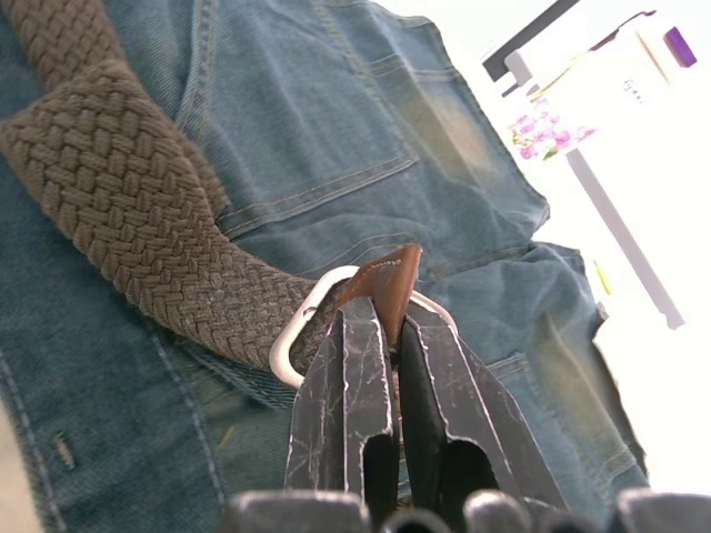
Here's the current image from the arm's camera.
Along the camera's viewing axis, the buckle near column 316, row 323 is 0.140 m out.
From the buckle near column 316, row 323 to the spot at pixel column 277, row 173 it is 0.088 m.
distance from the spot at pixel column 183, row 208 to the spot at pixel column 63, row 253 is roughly 0.035 m
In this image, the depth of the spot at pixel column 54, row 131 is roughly 0.120 m.
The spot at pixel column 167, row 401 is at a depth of 0.122 m.
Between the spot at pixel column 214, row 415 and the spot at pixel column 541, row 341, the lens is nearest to the spot at pixel column 214, row 415.
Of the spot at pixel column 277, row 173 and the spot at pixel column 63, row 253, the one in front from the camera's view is the spot at pixel column 63, row 253.
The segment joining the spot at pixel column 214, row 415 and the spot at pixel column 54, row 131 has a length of 0.093 m.
